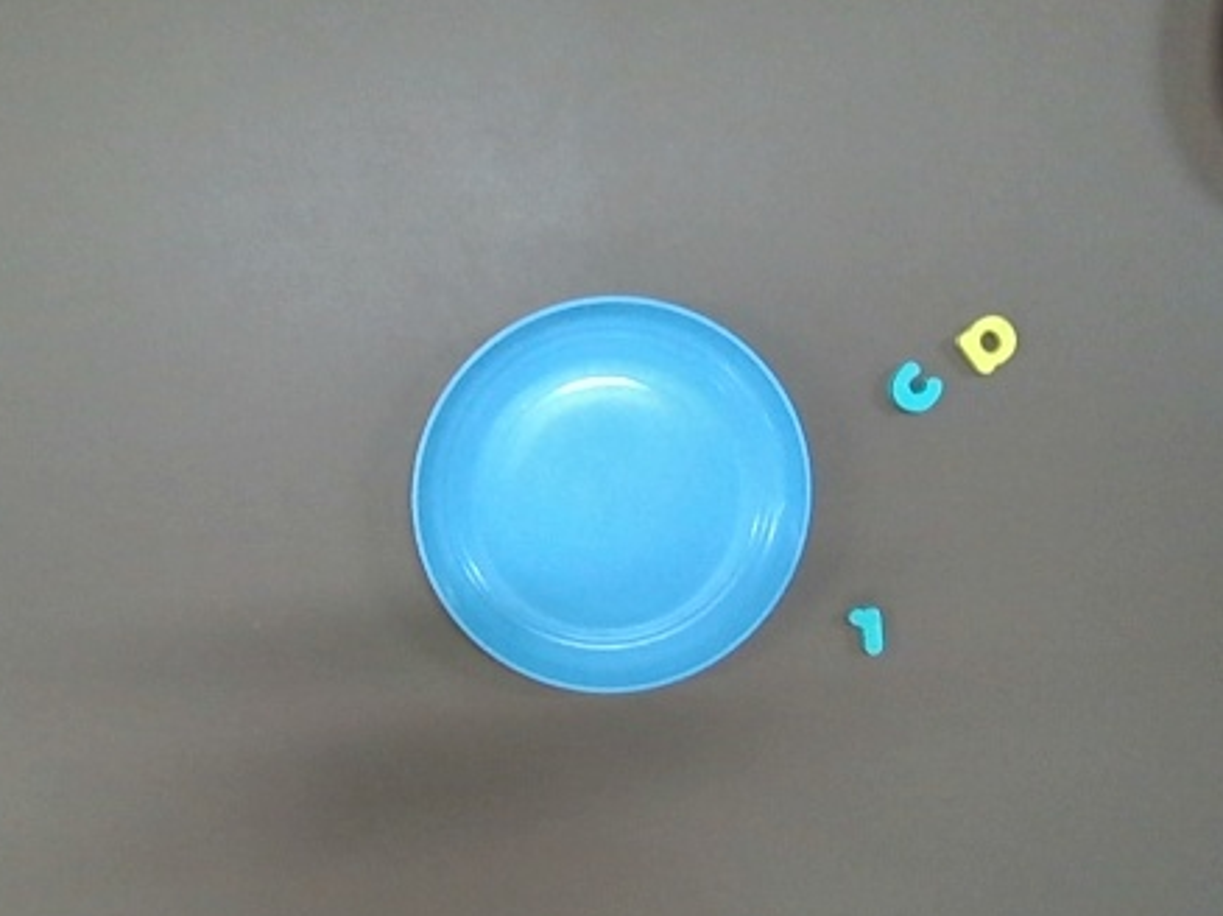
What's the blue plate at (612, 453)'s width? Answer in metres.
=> 0.196 metres.
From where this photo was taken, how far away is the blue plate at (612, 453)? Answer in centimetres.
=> 55.1 centimetres.
